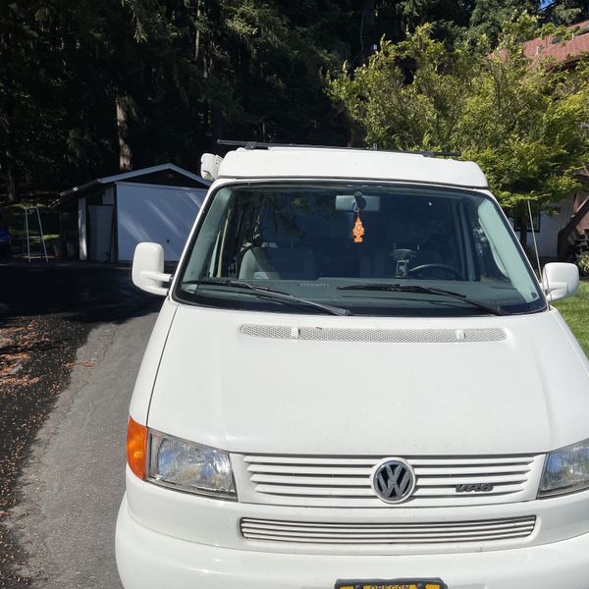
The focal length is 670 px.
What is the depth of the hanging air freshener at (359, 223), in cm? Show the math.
Edges: (356, 203), (356, 243)
Physical span ≈ 22.9 cm
Apparent span = 243 − 203 = 40 px
Distance = focal length × physical span / apparent span = 670 × 22.9 / 40 = 383.6 cm
